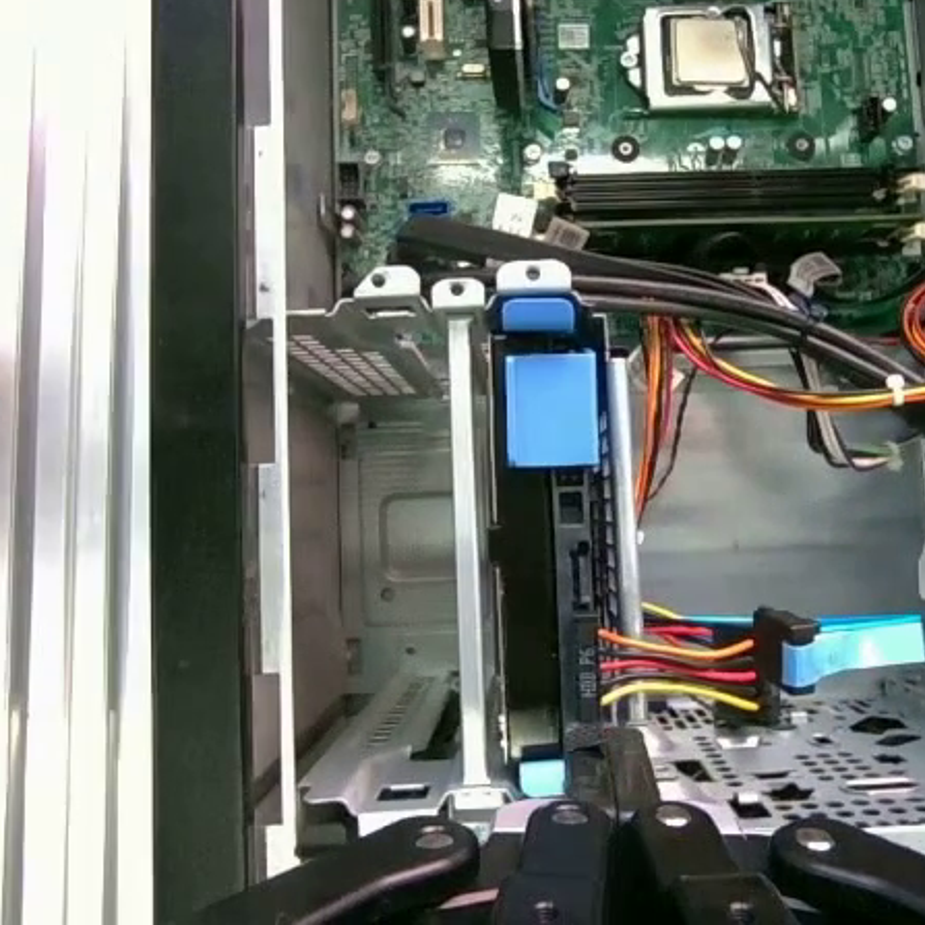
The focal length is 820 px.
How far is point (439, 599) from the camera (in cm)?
33.5
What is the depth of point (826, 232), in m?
0.32
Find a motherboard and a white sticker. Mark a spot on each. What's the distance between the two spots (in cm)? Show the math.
Motherboard: pixel (692, 98), depth ≈ 33.9 cm
White sticker: pixel (812, 267), depth ≈ 32.3 cm
Offset across the image ≈ 8.7 cm
Depth offset = 33.9 - 32.3 = 1.6 cm
Distance = sqrt(offset across the image^2 + depth offset^2) = sqrt(8.7^2 + 1.6^2) = 8.8 cm
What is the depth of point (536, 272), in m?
0.19
